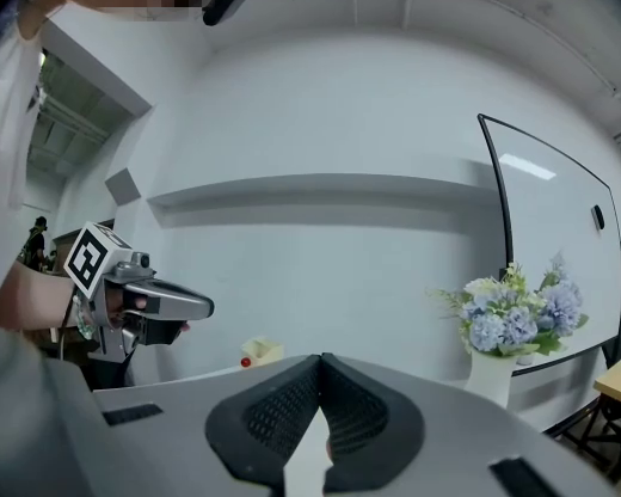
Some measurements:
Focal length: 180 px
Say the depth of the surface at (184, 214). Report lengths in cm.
About 98.8 cm.
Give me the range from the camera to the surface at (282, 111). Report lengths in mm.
About 767 mm.
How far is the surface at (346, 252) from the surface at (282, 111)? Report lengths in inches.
About 28.9 in.
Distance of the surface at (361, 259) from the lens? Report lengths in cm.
About 72.1 cm.
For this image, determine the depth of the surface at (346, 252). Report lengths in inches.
About 29.1 in.
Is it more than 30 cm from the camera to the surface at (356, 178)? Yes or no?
Yes.
